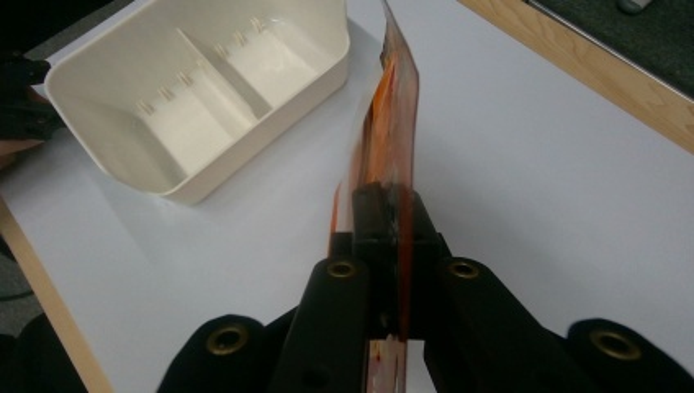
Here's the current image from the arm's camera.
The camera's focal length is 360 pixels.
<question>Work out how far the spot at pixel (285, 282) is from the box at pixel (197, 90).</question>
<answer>They're about 9.0 inches apart.</answer>
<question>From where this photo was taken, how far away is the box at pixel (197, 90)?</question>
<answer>Maybe 15.0 inches.</answer>
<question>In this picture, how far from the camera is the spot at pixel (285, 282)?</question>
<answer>It's 12.2 inches away.</answer>
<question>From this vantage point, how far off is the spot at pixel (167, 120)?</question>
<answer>It's 14.7 inches away.</answer>
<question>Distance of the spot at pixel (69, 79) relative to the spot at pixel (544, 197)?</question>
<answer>Around 16.7 inches.</answer>
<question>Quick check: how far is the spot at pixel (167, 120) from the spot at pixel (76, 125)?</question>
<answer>Straight line: 3.9 inches.</answer>
